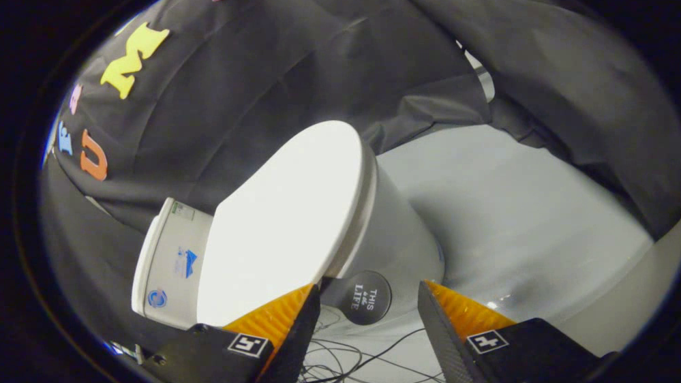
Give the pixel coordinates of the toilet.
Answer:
(398,238)

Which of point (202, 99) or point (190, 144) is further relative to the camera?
point (190, 144)

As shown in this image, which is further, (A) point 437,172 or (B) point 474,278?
(A) point 437,172

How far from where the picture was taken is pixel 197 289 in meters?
0.370

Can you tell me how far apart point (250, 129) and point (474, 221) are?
0.936 m

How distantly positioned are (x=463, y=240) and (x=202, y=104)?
1.091m

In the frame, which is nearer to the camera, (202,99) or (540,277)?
(540,277)

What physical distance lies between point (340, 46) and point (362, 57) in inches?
4.14

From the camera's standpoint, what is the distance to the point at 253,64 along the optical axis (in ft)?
2.177

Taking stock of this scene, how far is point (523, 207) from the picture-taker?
411mm

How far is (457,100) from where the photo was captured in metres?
0.717

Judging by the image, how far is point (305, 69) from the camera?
0.741 meters

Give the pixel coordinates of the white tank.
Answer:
(170,266)

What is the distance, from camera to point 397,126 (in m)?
0.947

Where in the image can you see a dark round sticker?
(365,298)

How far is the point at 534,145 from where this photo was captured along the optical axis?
1.536 feet

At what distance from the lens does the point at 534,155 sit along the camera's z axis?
46.0 cm

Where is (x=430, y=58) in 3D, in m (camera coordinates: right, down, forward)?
(0.306, -0.571, 0.614)

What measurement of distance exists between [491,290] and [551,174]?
41.0 centimetres

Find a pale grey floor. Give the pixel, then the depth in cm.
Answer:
(528, 224), 38.1 cm

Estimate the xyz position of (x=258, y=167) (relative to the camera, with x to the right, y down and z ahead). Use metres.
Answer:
(-0.411, -0.140, 1.040)
